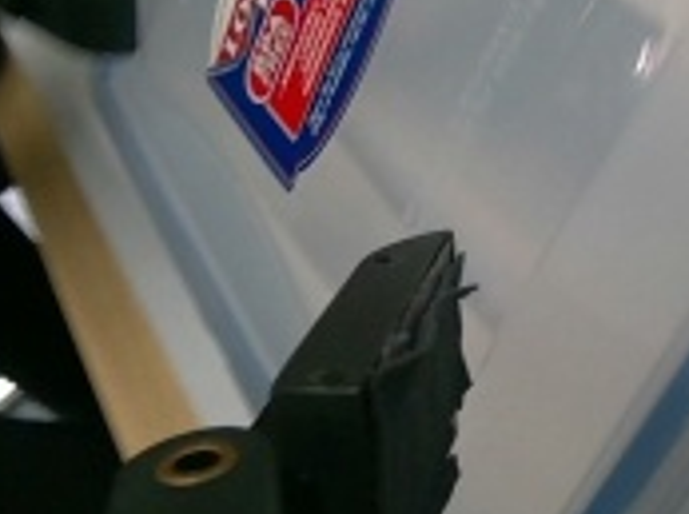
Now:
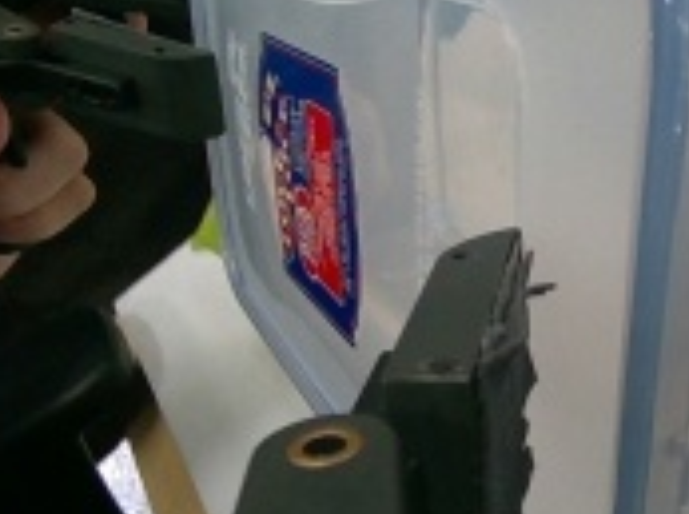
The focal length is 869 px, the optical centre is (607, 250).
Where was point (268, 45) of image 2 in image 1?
moved
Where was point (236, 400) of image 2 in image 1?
hidden
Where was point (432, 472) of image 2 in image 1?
on the gripper
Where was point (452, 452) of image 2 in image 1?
on the gripper
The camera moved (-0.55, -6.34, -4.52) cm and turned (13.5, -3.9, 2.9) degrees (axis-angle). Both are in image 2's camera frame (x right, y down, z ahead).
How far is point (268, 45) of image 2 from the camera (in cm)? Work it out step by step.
In image 1: it moved, so can't triangulate
Depth by eye ≈ 21.0 cm
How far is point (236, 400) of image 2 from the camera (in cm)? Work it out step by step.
In image 1: hidden, so can't triangulate
Depth by eye ≈ 39.4 cm
